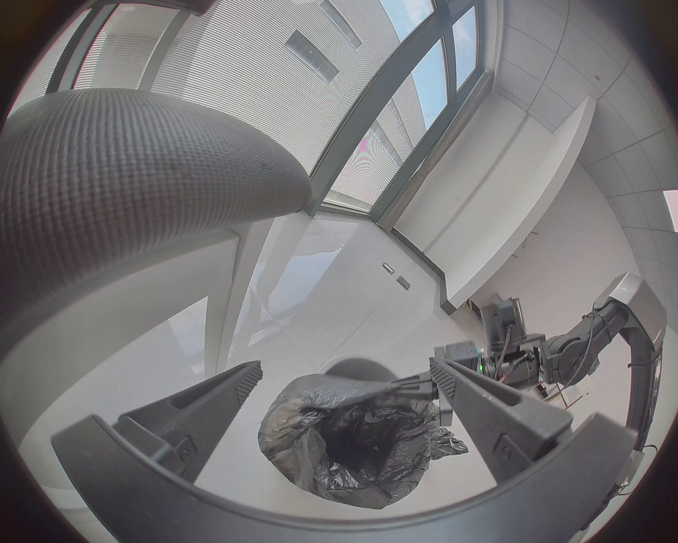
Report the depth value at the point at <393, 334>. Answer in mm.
Estimated at 819 mm.
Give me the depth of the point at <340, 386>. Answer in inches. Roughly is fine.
Somewhere near 8 in.
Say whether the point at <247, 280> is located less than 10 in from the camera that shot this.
Yes
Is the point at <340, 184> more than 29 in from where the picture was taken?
Yes
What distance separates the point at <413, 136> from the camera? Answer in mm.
Approximately 1807 mm.
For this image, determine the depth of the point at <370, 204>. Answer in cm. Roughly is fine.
Its depth is about 244 cm.
